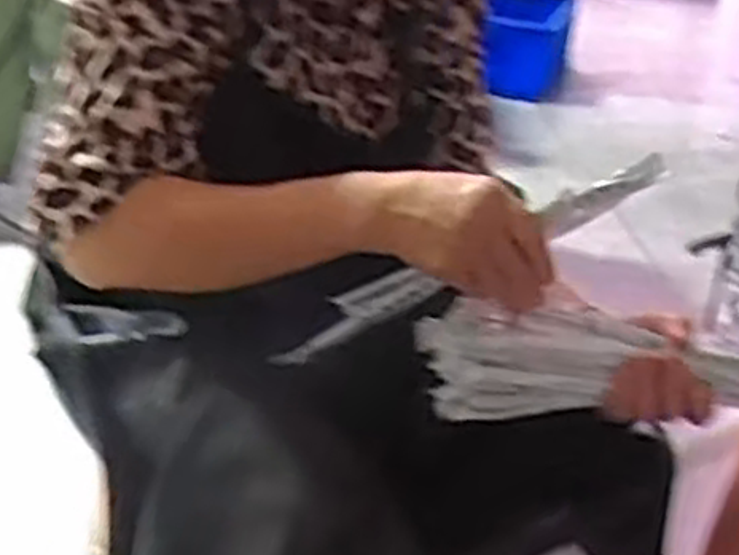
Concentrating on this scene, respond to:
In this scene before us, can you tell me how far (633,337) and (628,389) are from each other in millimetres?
40

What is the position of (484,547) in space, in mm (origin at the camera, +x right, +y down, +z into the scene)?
(86, 201, 823)

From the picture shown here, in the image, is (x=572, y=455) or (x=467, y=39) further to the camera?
(x=467, y=39)

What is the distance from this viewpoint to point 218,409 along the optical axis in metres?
0.853

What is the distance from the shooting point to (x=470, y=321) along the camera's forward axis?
83.3cm

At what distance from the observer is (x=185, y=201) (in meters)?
0.919

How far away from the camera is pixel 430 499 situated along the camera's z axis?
0.843 metres

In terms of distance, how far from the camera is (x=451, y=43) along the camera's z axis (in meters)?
1.074

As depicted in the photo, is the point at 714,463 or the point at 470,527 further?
the point at 714,463

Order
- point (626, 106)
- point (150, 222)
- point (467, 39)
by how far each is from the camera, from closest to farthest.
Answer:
point (150, 222)
point (467, 39)
point (626, 106)

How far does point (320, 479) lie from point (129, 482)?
0.146 metres

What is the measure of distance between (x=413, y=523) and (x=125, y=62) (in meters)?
0.415

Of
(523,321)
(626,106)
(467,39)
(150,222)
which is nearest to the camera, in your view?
(523,321)

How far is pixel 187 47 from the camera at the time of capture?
92.8cm

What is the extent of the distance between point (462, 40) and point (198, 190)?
31.1cm

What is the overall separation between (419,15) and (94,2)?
0.303 m

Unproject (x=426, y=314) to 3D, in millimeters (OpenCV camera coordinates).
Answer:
(43, 28, 839)

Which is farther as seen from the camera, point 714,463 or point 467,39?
point 467,39

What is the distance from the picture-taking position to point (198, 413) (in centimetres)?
85.4

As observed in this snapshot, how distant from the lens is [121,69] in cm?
88.8

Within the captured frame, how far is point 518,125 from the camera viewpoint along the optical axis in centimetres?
292.9

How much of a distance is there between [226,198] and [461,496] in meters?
0.302

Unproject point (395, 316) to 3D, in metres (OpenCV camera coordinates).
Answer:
(0.020, 0.029, 0.843)
